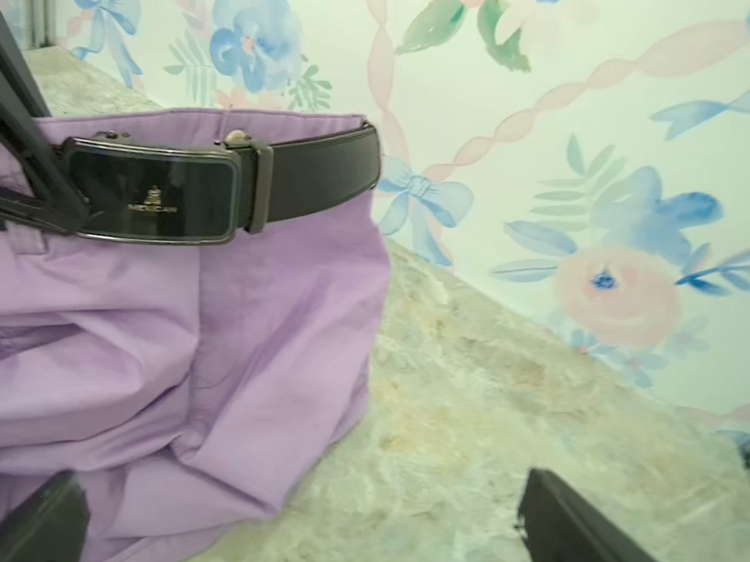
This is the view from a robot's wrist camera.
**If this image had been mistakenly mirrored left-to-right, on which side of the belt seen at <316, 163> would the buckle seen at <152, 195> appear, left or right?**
right

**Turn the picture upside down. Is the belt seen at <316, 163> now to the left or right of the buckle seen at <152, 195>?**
left

